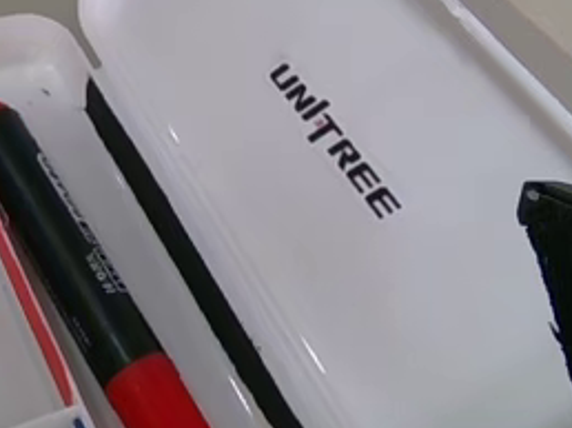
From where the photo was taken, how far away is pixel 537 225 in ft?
0.341

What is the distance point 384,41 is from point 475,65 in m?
0.025

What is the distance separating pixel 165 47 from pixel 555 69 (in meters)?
0.231

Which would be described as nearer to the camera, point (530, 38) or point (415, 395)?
point (415, 395)

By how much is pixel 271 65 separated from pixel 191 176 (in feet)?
0.129

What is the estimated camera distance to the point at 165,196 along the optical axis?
0.825 ft

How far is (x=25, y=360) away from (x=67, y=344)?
12 millimetres

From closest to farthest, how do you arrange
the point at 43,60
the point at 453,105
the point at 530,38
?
1. the point at 453,105
2. the point at 43,60
3. the point at 530,38

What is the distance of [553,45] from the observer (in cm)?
43.6

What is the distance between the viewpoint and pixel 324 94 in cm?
22.8

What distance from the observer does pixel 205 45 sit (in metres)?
0.249

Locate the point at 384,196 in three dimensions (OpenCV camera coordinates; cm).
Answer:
(2.3, -0.5, 21.8)

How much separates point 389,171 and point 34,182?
3.74 inches

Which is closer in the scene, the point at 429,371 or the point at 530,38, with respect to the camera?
the point at 429,371

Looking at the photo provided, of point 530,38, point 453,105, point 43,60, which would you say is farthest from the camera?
point 530,38

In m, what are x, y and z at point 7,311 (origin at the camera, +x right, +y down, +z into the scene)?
(-0.075, 0.026, 0.230)

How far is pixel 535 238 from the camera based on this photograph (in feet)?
0.345

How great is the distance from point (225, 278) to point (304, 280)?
2.3 centimetres

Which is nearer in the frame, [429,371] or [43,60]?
[429,371]

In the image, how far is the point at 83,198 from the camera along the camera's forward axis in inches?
10.19

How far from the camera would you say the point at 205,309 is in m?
0.244

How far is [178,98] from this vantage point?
25.4 centimetres

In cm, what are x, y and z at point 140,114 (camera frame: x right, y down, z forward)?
(-4.3, -3.0, 25.7)
